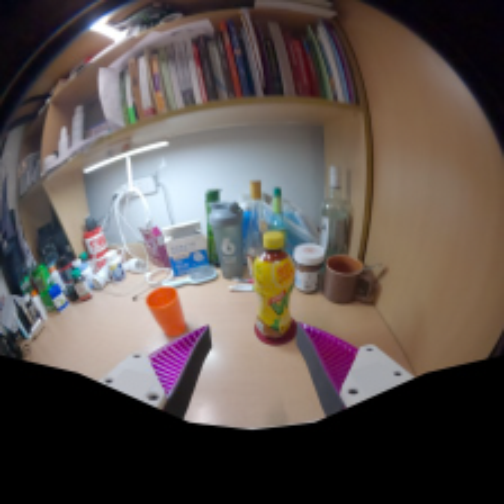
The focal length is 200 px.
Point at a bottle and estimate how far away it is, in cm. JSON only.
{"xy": [273, 271], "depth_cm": 29.0}
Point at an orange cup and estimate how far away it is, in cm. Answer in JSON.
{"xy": [174, 318], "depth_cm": 36.9}
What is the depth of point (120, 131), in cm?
31.1
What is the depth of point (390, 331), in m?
0.331
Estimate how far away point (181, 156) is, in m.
0.680
